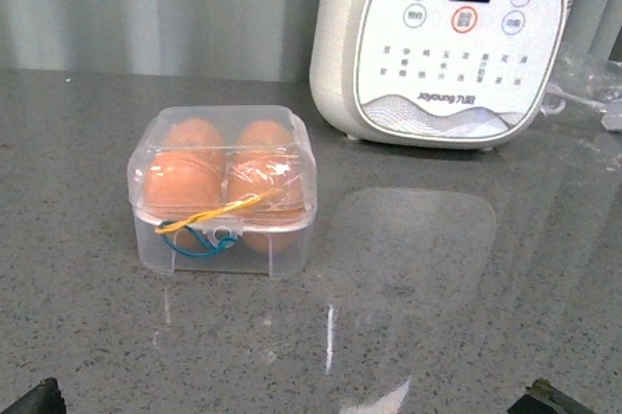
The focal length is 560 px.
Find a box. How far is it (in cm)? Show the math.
Pixel: (222, 177)
Edges: (129, 191), (315, 191)
Apparent span = 315 - 129 = 186 px
Real span ≈ 9.5 cm
Depth = focal length · real span / apparent span = 560 · 9.5 / 186 = 28.6 cm
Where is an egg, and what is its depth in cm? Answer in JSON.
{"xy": [198, 136], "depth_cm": 31.4}
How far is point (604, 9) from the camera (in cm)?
64.6
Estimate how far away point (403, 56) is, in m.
0.43
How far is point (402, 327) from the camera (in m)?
0.27
